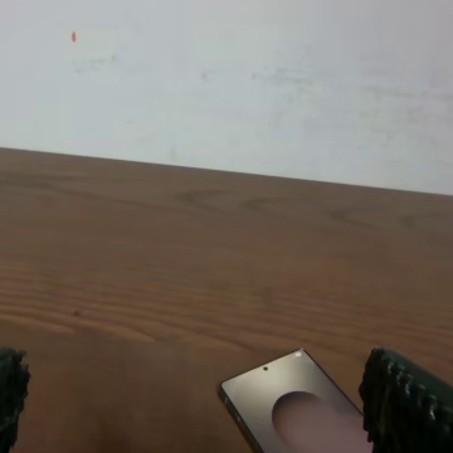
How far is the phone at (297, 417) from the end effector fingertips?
0.207 m

